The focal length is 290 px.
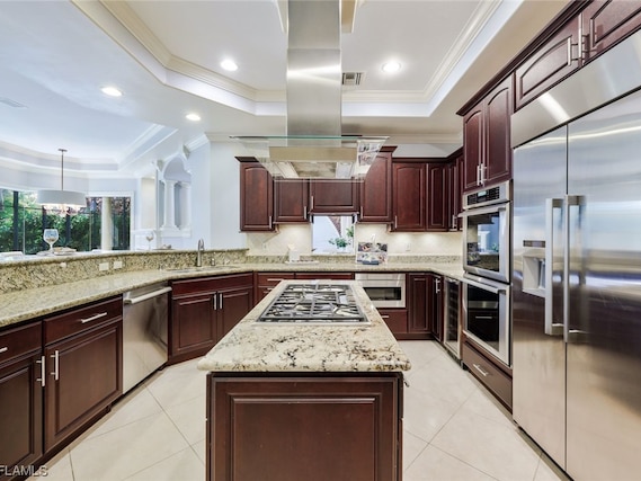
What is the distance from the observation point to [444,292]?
10.6 ft

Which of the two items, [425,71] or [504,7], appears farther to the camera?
[425,71]

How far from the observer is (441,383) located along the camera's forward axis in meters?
2.58

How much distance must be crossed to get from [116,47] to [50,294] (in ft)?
6.26

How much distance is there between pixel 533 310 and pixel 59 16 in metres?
3.62

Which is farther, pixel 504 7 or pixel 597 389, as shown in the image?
pixel 504 7

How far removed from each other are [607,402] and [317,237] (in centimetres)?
344

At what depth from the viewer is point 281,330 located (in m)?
1.27

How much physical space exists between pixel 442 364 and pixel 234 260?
290cm

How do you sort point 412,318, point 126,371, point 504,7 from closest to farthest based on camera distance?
point 504,7 → point 126,371 → point 412,318

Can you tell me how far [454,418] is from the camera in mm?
2090

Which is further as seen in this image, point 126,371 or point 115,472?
point 126,371

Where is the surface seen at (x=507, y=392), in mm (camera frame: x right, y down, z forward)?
(1375, 1115, 2070)

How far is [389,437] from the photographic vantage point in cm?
99

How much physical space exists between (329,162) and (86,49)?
2.17 metres

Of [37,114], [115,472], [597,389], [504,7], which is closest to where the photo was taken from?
[597,389]

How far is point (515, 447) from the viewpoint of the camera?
1.79 m

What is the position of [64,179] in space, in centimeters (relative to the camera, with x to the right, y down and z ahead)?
(-603, -144, 718)

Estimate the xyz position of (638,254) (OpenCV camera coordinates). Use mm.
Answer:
(1296, 55, 1126)

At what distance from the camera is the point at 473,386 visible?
251cm

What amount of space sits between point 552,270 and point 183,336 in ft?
10.5

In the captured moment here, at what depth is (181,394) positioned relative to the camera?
8.22 ft

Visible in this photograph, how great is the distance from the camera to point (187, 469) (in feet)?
5.60
